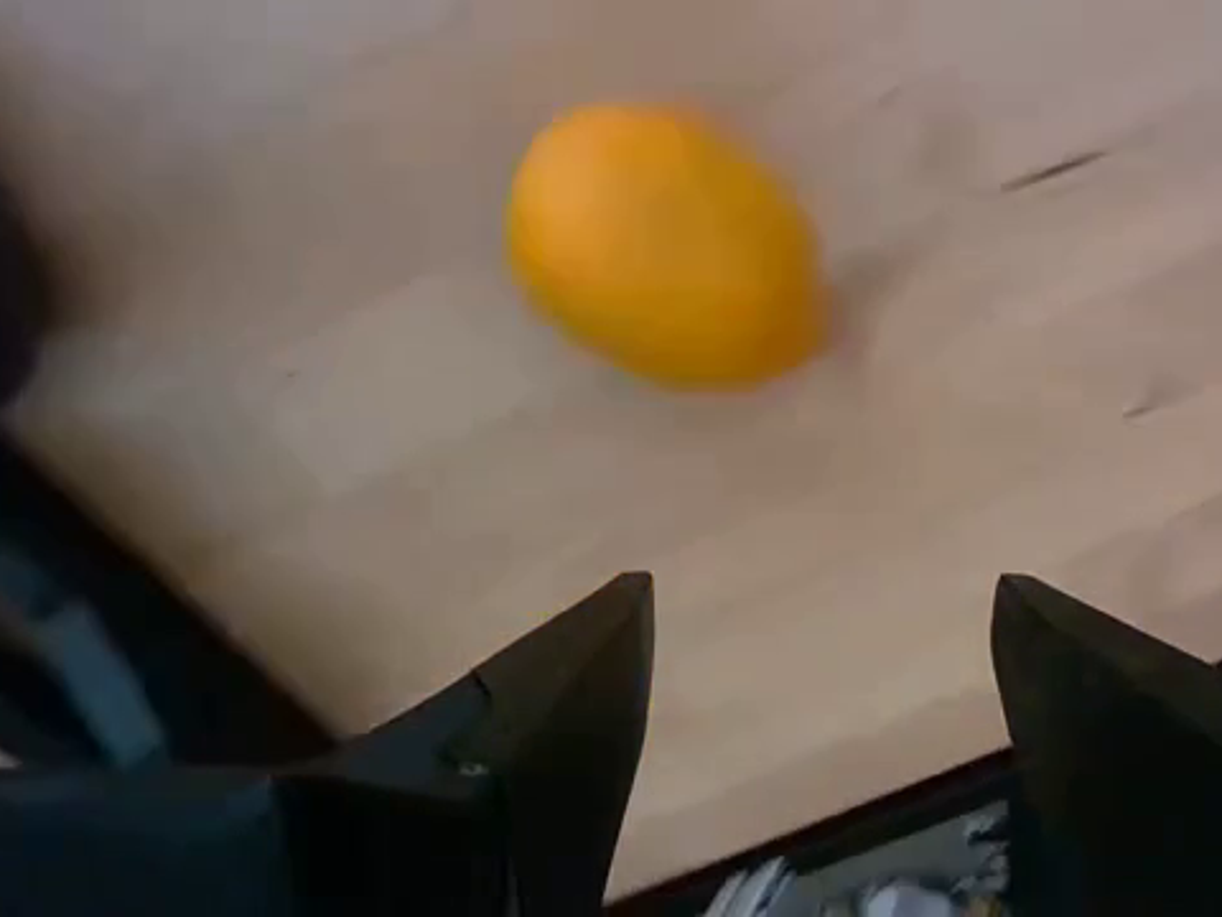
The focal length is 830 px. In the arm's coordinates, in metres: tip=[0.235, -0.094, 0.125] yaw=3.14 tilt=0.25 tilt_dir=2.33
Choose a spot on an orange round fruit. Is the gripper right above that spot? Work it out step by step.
Orange round fruit: at (663, 243)
Going straight down, the gripper lands at: (697, 345)
Gap right in the image ≈ -0.007 m
Gap up in the image ≈ 0.025 m
Image right, in the arm's axes = (cos(yaw), sin(yaw)) = (cos(3.14), sin(3.14)) = (-1.000, 0.002)
Image up, in the arm's axes = (-sin(yaw), cos(yaw)) = (-0.002, -1.000)
Move = gap right · image right + gap up · image up = -0.007 · (-1.000, 0.002) + 0.025 · (-0.002, -1.000) = (0.007, -0.025) m
Goal = tip + move = (0.235, -0.094) + (0.007, -0.025) = (0.242, -0.119) m
Distance to move = √(0.007² + (-0.025)²) = 0.026 m
Lined up (within 0.02 m)? 0.026 ≥ 0.02, so no
